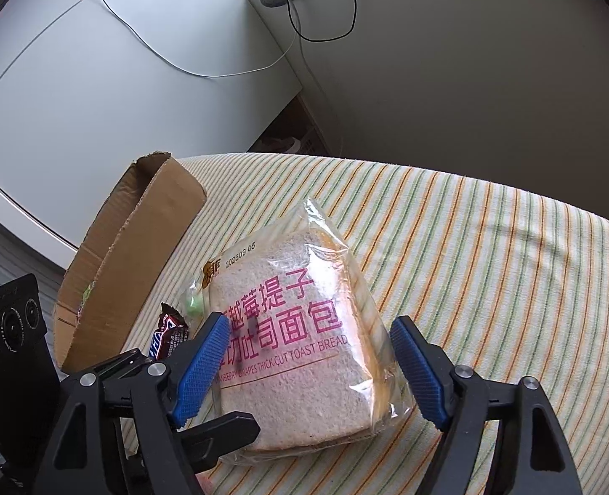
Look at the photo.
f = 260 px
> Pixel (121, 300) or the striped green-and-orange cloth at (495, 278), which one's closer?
the striped green-and-orange cloth at (495, 278)
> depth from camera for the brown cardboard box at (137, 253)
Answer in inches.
7.9 in
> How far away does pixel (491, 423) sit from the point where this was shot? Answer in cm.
7.1 cm
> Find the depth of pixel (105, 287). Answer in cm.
17.6 cm
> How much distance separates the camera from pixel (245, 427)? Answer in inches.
3.2 in
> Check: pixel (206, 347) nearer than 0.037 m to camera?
no
